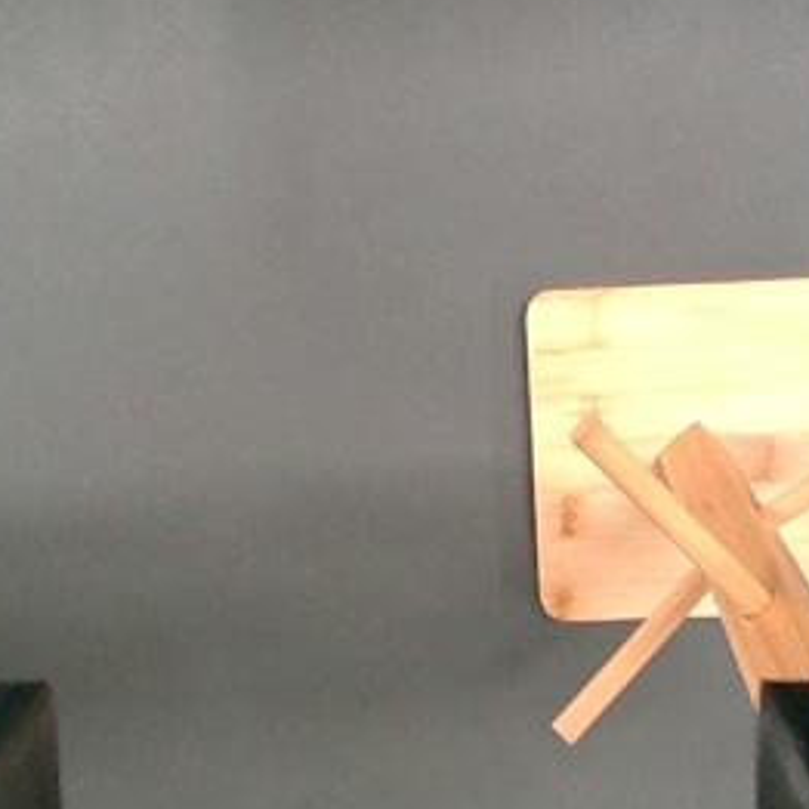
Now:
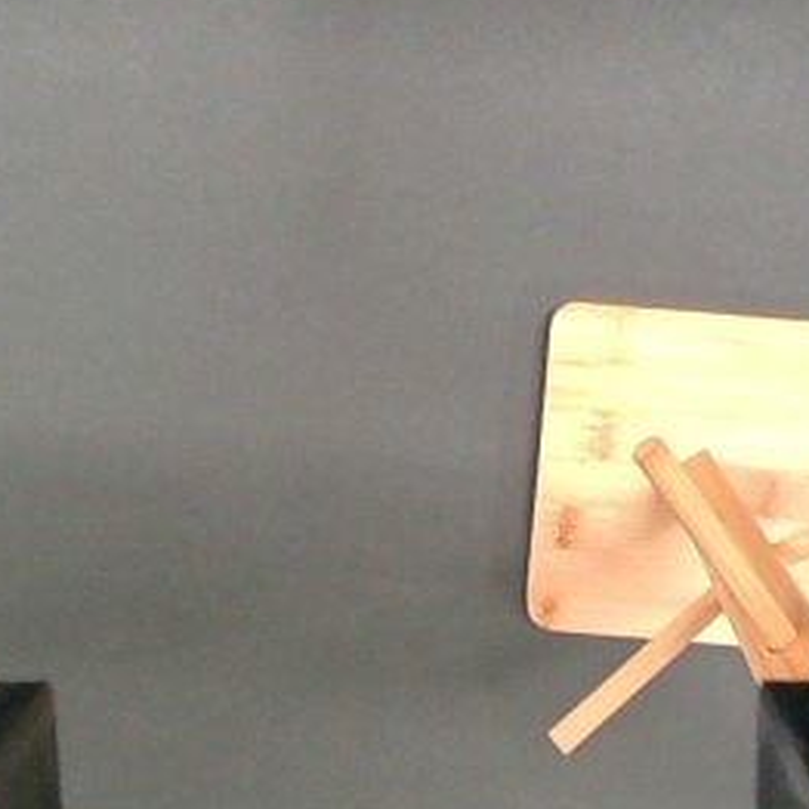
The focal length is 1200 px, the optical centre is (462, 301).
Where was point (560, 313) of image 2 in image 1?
[534, 303]
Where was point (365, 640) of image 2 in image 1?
[386, 651]
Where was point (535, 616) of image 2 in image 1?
[549, 608]
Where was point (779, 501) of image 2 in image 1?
[778, 464]
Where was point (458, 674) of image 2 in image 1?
[482, 674]
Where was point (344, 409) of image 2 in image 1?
[334, 425]
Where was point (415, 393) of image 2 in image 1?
[402, 401]
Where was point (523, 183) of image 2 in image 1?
[480, 179]
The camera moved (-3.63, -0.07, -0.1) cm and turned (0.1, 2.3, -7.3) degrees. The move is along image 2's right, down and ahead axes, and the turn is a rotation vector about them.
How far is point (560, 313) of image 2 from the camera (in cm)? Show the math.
In image 1: (534, 303)
Lens distortion: small
Without the rotation = (534, 303) rotated by (-0.1, -2.3, 7.3) degrees = (485, 311)
Disparity in x = 485 - 560 = -75 px
Pixels from centre = 485 - 462 = 23 px
Depth = (focal length * move right - pixels from centre * move ahead) / disparity = (1200 * (-3.63) - 23 * (-0.1)) / (-75) = (-4356 - (-2.3)) / (-75) = -4353.7 / (-75) = 58.0 cm
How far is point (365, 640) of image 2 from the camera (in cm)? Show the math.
In image 1: (386, 651)
Lens distortion: small
Without the rotation = (386, 651) rotated by (-0.1, -2.3, 7.3) degrees = (293, 639)
Disparity in x = 293 - 365 = -72 px
Pixels from centre = 293 - 462 = -169 px
Depth = (focal length * move right - pixels from centre * move ahead) / disparity = (1200 * (-3.63) - (-169) * (-0.1)) / (-72) = (-4356 - 16.9) / (-72) = -4372.9 / (-72) = 60.7 cm
